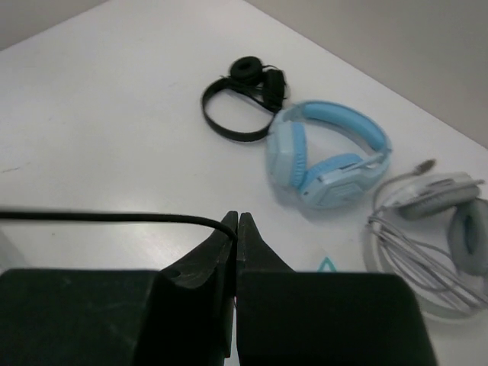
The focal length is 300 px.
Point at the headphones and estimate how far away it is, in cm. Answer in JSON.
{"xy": [336, 182], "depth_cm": 41.8}
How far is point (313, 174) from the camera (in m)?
0.430
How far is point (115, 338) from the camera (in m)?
0.029
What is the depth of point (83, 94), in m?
0.558
